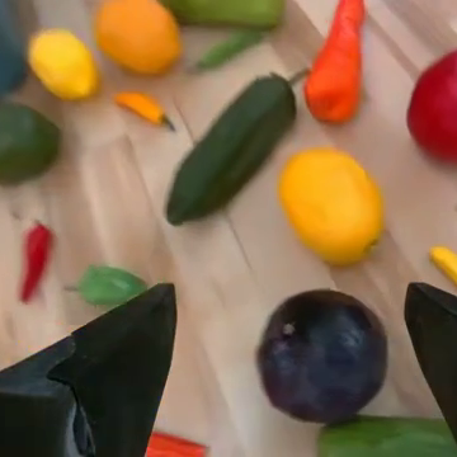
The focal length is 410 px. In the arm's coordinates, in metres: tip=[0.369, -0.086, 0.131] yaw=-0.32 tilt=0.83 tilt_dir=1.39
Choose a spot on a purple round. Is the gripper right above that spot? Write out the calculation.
Purple round: pixel (321, 356)
Where the gripper would land: (304, 355)
Offset right in the image ≈ 0.008 m
Offset up in the image ≈ -0.001 m
Image right, in the arm's axes = (cos(yaw), sin(yaw)) = (cos(-0.32), sin(-0.32)) = (0.949, -0.315)
Image up, in the arm's axes = (-sin(yaw), cos(yaw)) = (0.315, 0.949)
Move = offset right · image right + offset up · image up = 0.008 · (0.949, -0.315) + (-0.001) · (0.315, 0.949) = (0.007, -0.003) m
Goal = tip + move = (0.369, -0.086) + (0.007, -0.003) = (0.376, -0.089) m
Length of the move = √(0.007² + (-0.003)²) = 0.008 m
Lined up (within 0.02 m)? 0.008 < 0.02, so yes
